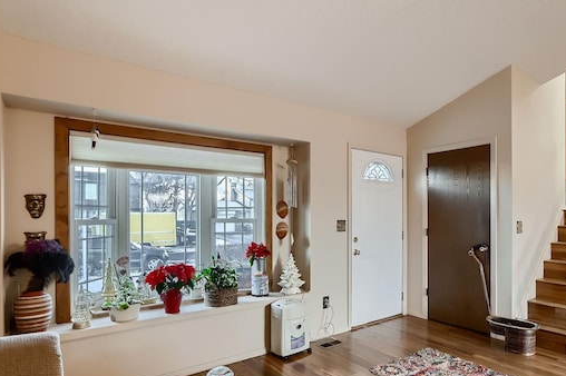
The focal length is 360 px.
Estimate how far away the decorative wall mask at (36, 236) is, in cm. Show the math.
Opposite edges: (24, 236), (46, 235)
Real size ≈ 15.2 cm
Size in pixels = √((46 - 24)² + (236 - 235)²) = 22 px
Depth = focal length · real size / size in pixels = 360 · 15.2 / 22 = 248.7 cm
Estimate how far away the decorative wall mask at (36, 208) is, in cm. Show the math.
Opposite edges: (35, 193), (35, 219)
Real size ≈ 18.3 cm
Size in pixels = 219 - 193 = 26 px
Depth = focal length · real size / size in pixels = 360 · 18.3 / 26 = 253.4 cm
